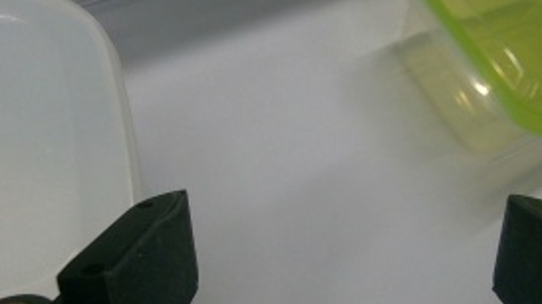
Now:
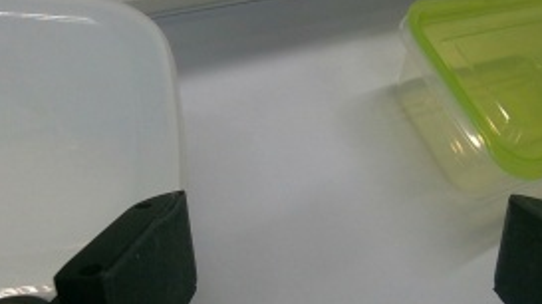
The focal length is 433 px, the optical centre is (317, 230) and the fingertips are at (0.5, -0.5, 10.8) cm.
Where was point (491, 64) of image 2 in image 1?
[500, 11]
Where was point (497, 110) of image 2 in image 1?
[509, 61]
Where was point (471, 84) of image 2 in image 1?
[479, 35]
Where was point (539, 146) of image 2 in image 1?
out of view
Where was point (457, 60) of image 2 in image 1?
[464, 10]
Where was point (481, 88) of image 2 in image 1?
[491, 38]
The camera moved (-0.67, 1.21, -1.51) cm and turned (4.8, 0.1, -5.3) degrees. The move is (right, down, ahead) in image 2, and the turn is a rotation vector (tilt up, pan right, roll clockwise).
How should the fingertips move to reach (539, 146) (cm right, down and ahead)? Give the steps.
Match in image 1: out of view, so can't triangulate
Depth ≈ 20.3 cm
Right of the camera = (x - centre x) · depth / focal length = (539 - 317) · 20.3 / 433 = 10.4 cm
Down from the camera = (y - centre y) · depth / focal length = (146 - 230) · 20.3 / 433 = -3.9 cm
Offset = (right, down, depth) - fingertips = (10.4, -3.9, 20.3) - (0.5, -0.5, 10.8) = (9.9, -3.4, 9.5) cm
Between the fingers? no
